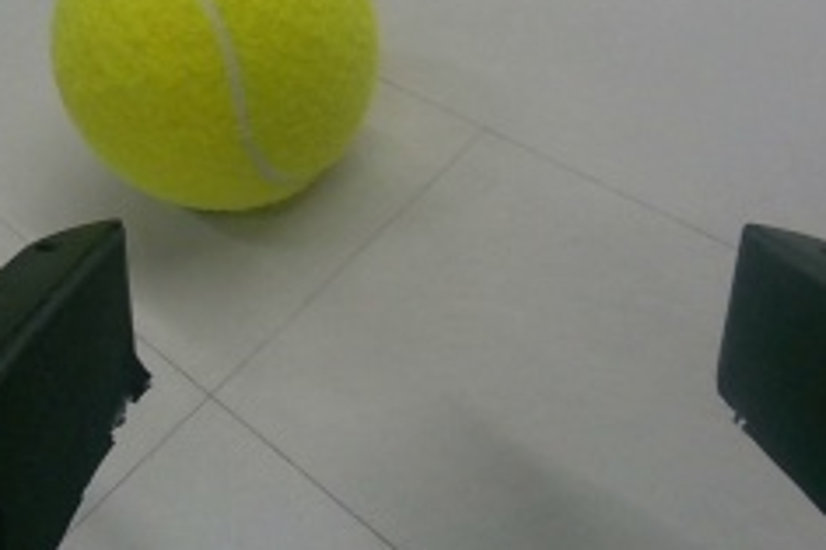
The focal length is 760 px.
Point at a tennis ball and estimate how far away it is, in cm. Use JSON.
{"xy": [215, 26], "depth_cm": 13.1}
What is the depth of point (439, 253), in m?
0.165
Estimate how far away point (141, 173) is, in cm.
14.6
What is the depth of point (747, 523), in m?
0.124
